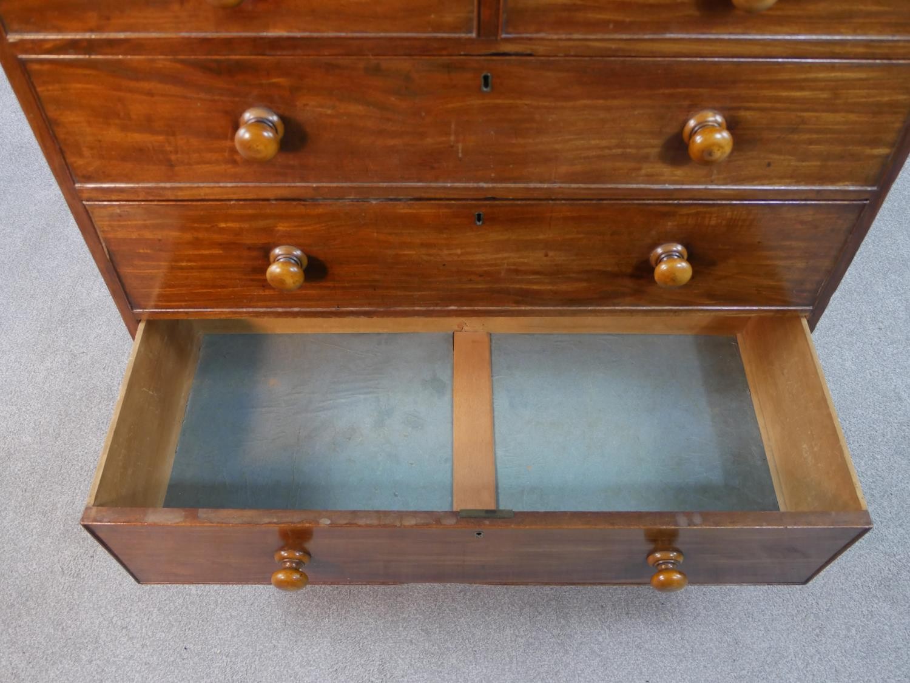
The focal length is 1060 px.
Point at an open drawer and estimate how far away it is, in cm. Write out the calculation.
Pixel: (476, 451)
Endpoints: (105, 451), (847, 457)
Size in pixels = sqrt((847 - 105)^2 + (457 - 451)^2) = 742 px
Actual size: about 98.0 cm
Distance from the camera = focal length * actual size / size in pixels = 1060 * 98.0 / 742 = 140.0 cm
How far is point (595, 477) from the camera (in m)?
1.396
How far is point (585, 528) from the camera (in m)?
1.187
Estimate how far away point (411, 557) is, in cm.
126.6
